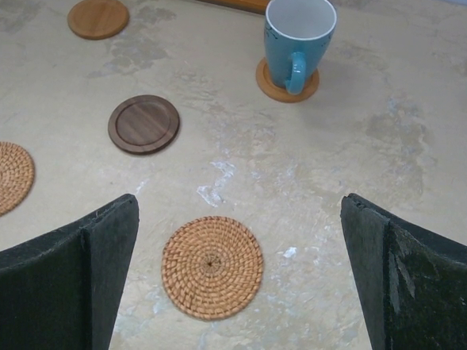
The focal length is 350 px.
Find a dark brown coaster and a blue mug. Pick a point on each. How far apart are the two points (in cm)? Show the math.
Dark brown coaster: pixel (144, 121), depth ≈ 44.0 cm
Blue mug: pixel (300, 16), depth ≈ 42.5 cm
Difference in the image plane ≈ 23.6 cm
Depth difference = 44.0 - 42.5 = 1.5 cm
Straight-line distance = √(difference in the image plane² + depth difference²) = √(23.6² + 1.5²) = 23.6 cm
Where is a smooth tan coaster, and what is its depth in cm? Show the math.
Location: (97, 18)
Edges: (67, 18), (128, 18)
Size in the image = 128 - 67 = 61 px
True size ≈ 9.3 cm
Depth = focal length · true size / size in the image = 350 · 9.3 / 61 = 53.4 cm
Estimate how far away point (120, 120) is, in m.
0.439
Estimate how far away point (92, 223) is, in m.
0.106
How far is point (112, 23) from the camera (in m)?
0.519
